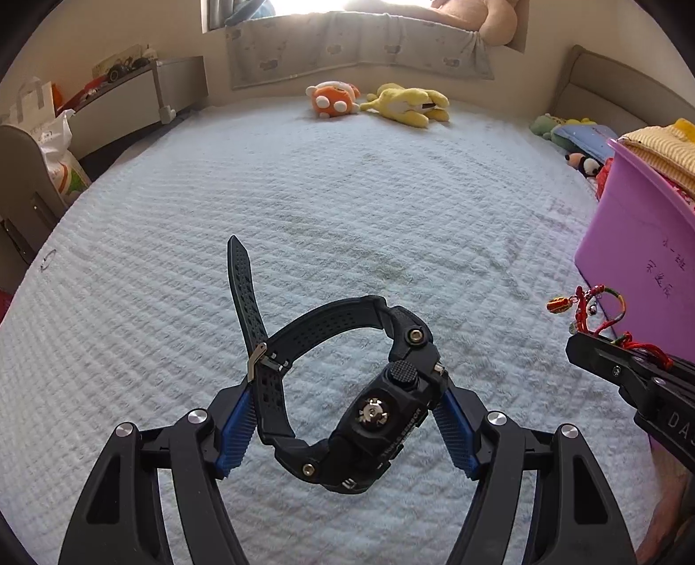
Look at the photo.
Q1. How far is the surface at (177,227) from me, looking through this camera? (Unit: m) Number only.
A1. 0.307

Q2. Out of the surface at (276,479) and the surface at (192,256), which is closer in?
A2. surface at (276,479)

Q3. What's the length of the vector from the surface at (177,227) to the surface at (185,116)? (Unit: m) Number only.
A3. 0.840

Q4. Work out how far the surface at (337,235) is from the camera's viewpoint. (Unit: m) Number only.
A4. 0.292

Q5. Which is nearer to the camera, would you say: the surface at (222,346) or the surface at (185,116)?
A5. surface at (222,346)

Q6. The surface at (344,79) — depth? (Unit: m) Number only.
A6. 0.910

